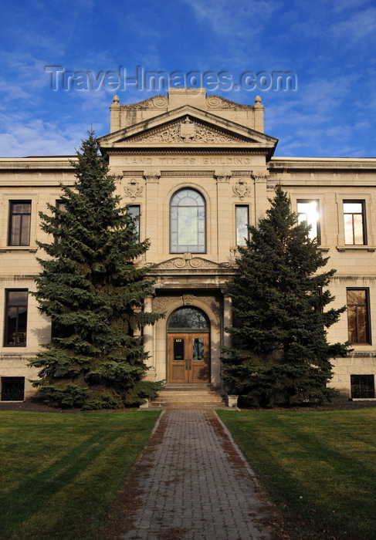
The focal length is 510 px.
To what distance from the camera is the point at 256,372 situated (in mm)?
19562

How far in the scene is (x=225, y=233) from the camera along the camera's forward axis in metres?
23.8

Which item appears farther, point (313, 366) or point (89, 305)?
point (313, 366)

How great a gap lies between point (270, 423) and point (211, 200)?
11622mm

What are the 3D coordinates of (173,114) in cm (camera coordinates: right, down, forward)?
(-69, -735, 2394)

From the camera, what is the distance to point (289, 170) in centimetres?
2592

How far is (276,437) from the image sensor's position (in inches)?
537

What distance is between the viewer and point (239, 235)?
79.9 ft

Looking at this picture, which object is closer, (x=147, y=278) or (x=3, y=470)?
(x=3, y=470)

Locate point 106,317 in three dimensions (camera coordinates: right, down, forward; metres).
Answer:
(-3.16, 1.83, 19.56)

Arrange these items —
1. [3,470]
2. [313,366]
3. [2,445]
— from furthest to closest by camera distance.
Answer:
[313,366] → [2,445] → [3,470]

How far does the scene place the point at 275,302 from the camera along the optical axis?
790 inches

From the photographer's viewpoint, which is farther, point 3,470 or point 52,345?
point 52,345

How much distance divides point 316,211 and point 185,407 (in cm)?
1229

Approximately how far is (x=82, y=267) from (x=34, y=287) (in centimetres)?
642

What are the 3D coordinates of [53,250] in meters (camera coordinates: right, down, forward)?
(-5.39, -0.79, 20.34)

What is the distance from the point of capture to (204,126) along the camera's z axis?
24.4 metres

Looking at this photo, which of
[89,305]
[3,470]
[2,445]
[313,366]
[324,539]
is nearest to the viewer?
[324,539]

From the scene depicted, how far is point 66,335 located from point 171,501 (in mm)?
12848

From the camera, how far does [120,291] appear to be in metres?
20.4

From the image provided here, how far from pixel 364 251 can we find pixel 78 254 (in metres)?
14.3

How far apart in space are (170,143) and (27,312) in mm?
10883

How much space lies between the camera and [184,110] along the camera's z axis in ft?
78.5
